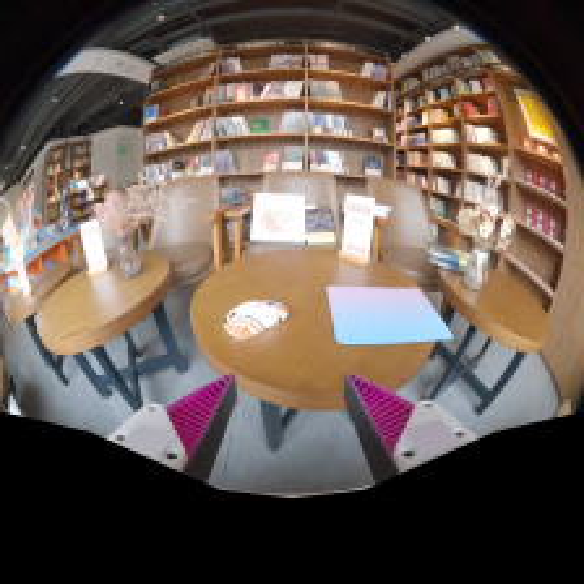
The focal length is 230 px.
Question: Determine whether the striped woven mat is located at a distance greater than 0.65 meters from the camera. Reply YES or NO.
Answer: No striped woven mat in view, so I can't say.

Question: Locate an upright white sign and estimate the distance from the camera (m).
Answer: 277,220, 1.182 meters

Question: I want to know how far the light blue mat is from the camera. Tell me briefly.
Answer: Looking through the camera, the light blue mat is about 0.452 meters away.

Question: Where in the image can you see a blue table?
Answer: The camera can't see the blue table from here.

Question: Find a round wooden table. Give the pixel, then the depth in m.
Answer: 308,366, 0.342 meters

